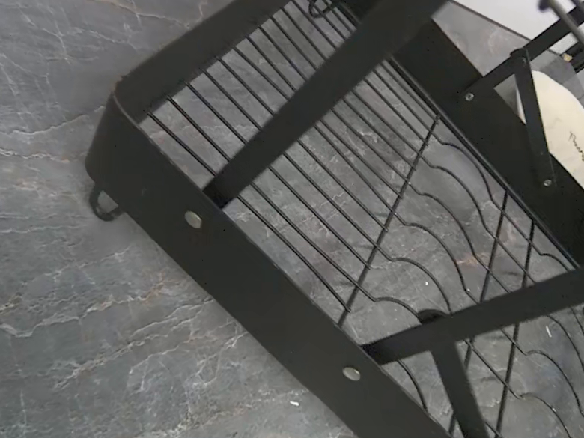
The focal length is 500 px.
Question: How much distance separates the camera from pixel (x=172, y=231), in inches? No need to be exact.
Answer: 10 in

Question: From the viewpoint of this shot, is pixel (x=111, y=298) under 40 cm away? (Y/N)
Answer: Y

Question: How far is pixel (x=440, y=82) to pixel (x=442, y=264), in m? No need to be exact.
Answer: 0.17 m

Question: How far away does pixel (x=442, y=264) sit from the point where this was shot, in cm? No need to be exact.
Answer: 39 cm

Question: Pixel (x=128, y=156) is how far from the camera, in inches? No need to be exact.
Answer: 9 in

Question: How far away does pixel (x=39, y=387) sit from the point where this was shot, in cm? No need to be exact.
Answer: 21 cm

